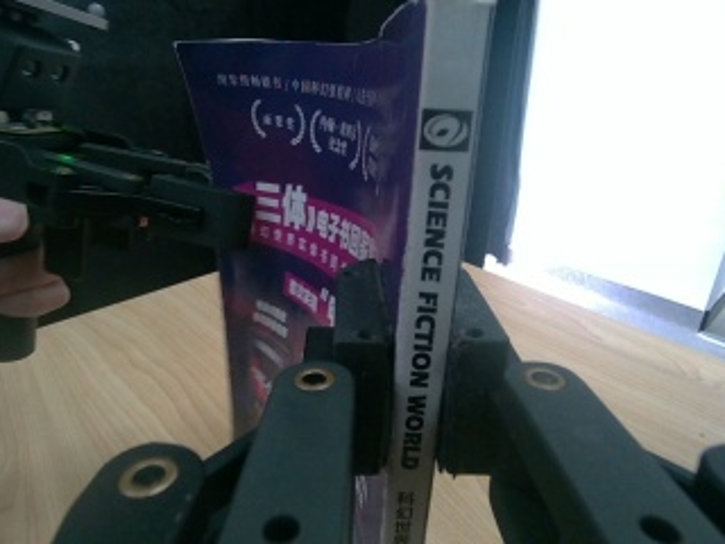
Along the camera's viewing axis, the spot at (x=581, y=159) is 182.8 centimeters out.
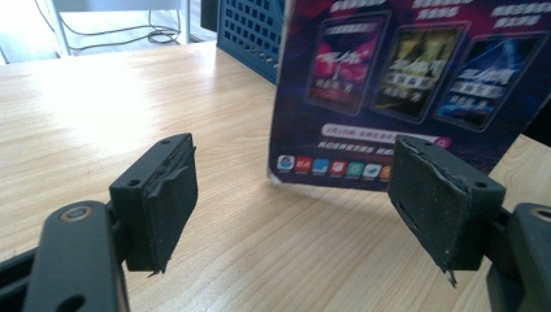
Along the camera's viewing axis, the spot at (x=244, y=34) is 45.0 centimeters out.
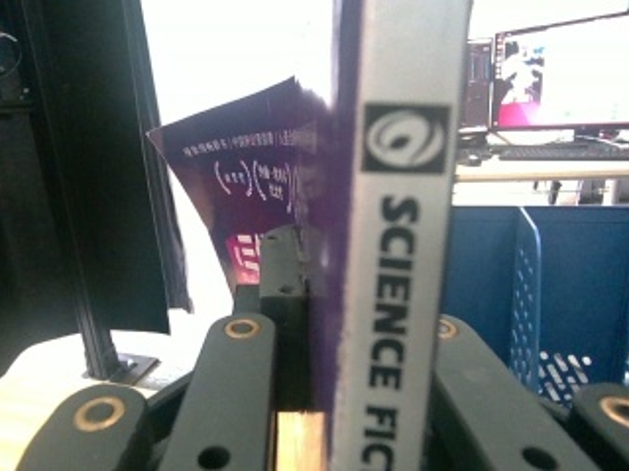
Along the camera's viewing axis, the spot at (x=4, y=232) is 136.3 centimeters out.
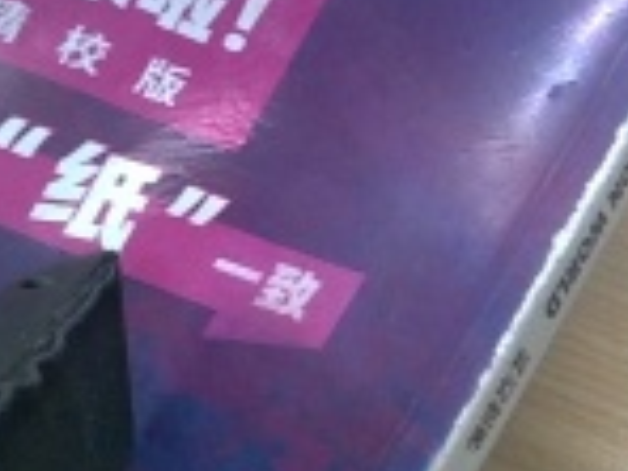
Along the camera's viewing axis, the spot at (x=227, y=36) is 11.5 centimeters out.
